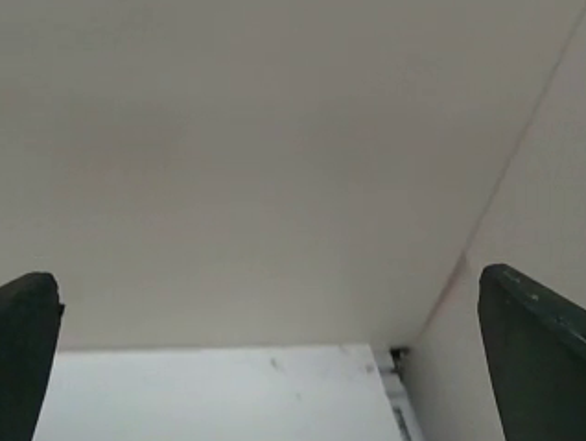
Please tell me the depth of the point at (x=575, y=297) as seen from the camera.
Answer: 55.7 centimeters.
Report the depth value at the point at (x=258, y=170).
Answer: 58.6 centimeters.
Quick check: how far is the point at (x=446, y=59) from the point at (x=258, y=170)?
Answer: 17.0 centimeters.
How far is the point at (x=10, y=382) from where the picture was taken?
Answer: 12.6 centimeters.
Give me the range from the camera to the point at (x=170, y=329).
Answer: 70.4 centimeters.
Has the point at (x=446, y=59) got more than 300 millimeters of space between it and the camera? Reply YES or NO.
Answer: YES.
